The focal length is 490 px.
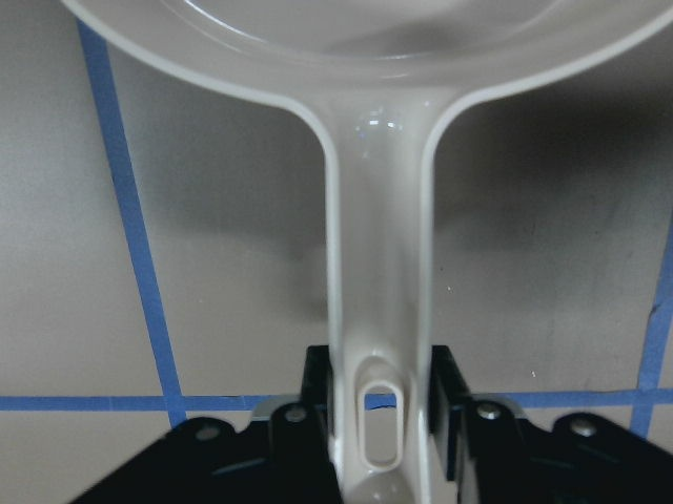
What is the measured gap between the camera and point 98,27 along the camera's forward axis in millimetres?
153

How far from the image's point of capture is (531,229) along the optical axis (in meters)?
0.21

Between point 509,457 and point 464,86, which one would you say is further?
point 464,86

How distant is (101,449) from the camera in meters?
0.27

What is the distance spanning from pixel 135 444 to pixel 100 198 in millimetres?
138

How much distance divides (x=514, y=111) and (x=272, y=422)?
15.1 cm

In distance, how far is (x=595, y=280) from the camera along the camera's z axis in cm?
21.9

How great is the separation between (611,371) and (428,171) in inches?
6.13

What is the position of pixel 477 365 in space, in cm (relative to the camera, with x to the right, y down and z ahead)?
(6.4, 5.6, 23.8)

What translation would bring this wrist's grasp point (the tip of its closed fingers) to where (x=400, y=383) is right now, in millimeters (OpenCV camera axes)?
(6, 4, -2)

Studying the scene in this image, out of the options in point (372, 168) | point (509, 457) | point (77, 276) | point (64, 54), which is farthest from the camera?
point (77, 276)

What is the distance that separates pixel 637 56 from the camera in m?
0.18

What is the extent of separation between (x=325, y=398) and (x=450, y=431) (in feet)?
0.11

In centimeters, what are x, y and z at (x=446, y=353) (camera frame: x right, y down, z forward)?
(3.0, 3.1, 14.7)

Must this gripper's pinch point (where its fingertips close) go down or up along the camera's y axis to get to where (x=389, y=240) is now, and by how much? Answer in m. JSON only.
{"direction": "up", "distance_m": 0.042}

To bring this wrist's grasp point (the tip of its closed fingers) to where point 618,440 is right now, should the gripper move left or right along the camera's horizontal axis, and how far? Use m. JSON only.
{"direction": "right", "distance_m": 0.044}

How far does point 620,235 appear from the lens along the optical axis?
211 millimetres

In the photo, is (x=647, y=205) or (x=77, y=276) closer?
(x=647, y=205)

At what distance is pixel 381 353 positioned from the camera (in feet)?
0.53

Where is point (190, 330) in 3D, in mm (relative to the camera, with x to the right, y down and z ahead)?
(-74, 38, 237)

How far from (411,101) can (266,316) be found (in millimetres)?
123

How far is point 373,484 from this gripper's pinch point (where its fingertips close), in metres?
0.04

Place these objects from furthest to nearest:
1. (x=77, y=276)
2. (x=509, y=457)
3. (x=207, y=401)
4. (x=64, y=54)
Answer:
1. (x=207, y=401)
2. (x=77, y=276)
3. (x=64, y=54)
4. (x=509, y=457)

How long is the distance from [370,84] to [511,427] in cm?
12.4

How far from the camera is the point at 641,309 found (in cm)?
22.3

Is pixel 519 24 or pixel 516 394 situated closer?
pixel 519 24

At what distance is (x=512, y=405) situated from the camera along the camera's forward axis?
0.11 metres
